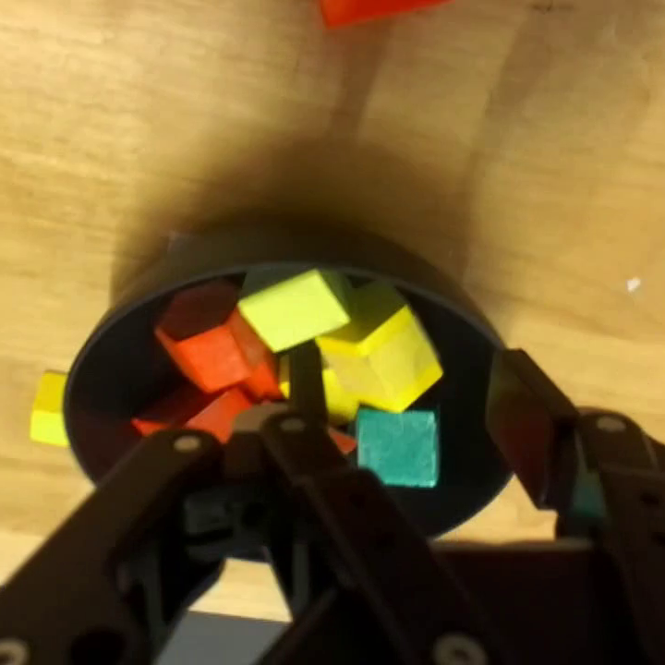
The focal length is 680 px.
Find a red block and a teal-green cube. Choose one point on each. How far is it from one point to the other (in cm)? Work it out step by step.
Red block: at (216, 349), depth ~ 25.6 cm
Teal-green cube: at (397, 435), depth ~ 27.9 cm
Gap across the image ~ 8.0 cm
Depth gap = 27.9 - 25.6 = 2.3 cm
Straight-line distance = sqrt(gap across the image**2 + depth gap**2) = sqrt(8.0**2 + 2.3**2) = 8.3 cm
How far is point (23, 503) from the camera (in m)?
0.393
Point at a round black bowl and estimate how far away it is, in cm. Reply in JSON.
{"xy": [122, 370], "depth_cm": 26.7}
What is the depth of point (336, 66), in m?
0.223
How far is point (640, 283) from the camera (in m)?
0.280
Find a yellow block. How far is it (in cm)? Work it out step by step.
Pixel: (377, 352)
Edge pixels: (350, 306), (412, 403)
Span in pixels = sqrt((412 - 350)**2 + (403 - 306)**2) = 115 px
Physical span ~ 4.6 cm
Depth = focal length * physical span / span in pixels = 680 * 4.6 / 115 = 27.2 cm
